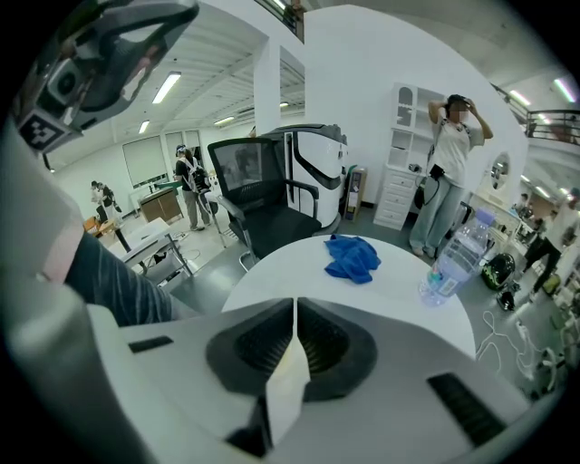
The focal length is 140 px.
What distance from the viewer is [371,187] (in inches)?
76.83

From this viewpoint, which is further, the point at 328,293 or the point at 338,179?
the point at 338,179

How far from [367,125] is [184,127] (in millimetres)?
6467

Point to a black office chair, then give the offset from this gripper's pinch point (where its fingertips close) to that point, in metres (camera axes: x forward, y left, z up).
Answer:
[263,196], offset (0.877, 0.236, 0.307)

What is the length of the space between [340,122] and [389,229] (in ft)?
5.521

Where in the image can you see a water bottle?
(457,257)

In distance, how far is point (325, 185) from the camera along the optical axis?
1009 mm

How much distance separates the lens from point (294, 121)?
3723mm

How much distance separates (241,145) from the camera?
81.2 centimetres

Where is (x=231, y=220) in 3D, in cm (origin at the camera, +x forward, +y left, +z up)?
(90.4, 45.2, 6.7)

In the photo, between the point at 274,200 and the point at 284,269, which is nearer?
the point at 284,269

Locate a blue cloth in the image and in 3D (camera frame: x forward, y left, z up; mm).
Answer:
(352, 257), at (262, -115, -56)

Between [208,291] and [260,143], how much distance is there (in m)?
1.260

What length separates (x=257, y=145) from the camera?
88.1 cm

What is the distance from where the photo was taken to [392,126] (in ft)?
4.080

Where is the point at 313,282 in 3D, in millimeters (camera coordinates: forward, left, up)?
(262, -34, -104)

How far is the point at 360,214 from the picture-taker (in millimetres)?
1897

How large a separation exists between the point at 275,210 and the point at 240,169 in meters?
0.388

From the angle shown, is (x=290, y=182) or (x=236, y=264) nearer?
(x=290, y=182)

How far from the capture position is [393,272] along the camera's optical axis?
265mm
